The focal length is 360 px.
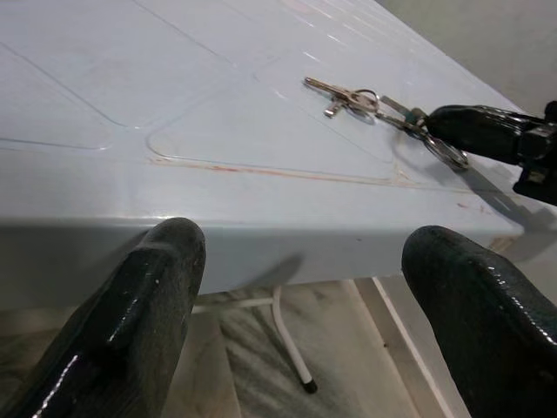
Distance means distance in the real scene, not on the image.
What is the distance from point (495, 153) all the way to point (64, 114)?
0.852ft

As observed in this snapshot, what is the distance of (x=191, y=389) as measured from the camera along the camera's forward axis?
0.79 metres

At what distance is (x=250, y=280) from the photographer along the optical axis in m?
0.15

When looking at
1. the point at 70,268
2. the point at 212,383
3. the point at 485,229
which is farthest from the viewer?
the point at 212,383

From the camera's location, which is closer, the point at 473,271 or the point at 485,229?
the point at 473,271

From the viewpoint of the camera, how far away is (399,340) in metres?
0.97

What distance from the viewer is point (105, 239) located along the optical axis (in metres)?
0.11

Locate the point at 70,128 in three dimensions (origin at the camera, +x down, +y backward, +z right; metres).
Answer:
(-0.031, -0.132, -0.080)

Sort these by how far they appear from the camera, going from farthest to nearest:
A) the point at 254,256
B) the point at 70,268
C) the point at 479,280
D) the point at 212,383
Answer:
the point at 212,383 → the point at 254,256 → the point at 70,268 → the point at 479,280

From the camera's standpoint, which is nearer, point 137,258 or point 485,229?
point 137,258

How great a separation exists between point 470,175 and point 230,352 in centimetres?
74.6

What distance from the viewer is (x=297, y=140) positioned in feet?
0.64

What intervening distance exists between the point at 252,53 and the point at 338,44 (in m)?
0.17

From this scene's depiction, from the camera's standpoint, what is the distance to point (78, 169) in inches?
4.69

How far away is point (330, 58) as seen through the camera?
0.34 m

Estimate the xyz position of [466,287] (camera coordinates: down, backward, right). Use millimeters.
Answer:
(16, -72, 38)

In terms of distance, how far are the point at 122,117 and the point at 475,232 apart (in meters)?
0.20

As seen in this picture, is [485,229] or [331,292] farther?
[331,292]

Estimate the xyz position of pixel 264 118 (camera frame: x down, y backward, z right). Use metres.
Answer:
(-0.051, -0.198, -0.010)

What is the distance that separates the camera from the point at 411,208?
192 millimetres

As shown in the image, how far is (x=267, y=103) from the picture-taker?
0.21m

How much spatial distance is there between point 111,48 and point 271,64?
117mm
